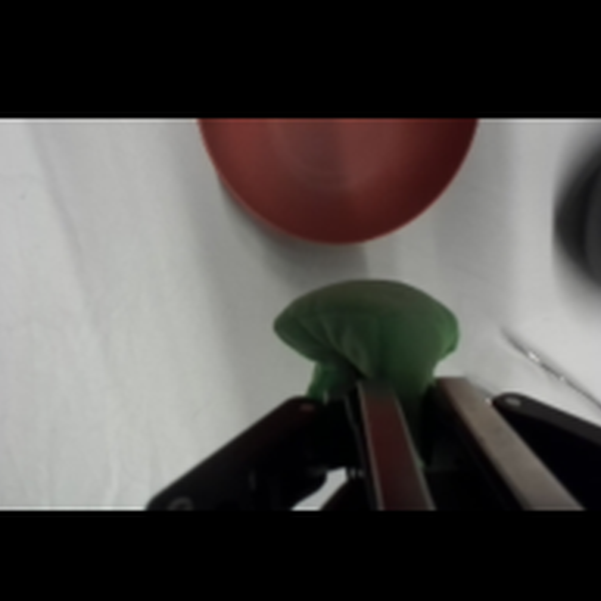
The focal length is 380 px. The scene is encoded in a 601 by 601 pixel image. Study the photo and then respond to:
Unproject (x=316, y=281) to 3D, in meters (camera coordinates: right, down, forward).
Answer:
(0.013, -0.016, 0.319)

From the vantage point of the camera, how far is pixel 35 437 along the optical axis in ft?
1.122

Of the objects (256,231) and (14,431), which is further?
(14,431)

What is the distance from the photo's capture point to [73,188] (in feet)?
0.977

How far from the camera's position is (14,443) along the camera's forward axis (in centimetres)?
34.3

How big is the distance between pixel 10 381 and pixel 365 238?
324 millimetres

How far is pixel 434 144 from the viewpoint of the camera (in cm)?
26.0

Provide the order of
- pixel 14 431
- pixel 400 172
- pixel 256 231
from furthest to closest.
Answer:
pixel 14 431 > pixel 256 231 > pixel 400 172

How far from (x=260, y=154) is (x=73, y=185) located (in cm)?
14.7

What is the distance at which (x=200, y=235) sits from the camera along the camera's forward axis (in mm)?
308

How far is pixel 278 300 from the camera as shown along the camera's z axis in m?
0.322

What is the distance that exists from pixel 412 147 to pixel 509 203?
0.103m

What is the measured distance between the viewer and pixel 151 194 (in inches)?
11.82

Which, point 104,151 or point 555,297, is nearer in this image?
point 104,151

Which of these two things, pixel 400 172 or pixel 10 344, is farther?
pixel 10 344

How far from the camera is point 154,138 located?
0.292 metres

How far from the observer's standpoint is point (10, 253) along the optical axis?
30.7cm

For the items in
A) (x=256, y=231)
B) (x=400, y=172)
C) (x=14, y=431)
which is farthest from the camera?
(x=14, y=431)

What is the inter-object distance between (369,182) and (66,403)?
0.319 metres

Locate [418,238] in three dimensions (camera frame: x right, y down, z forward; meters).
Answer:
(0.098, -0.052, 0.314)

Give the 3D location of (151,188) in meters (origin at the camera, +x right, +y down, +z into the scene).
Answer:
(-0.115, -0.087, 0.299)

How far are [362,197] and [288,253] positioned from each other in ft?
0.247

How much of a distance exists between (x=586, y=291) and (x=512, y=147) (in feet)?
0.473
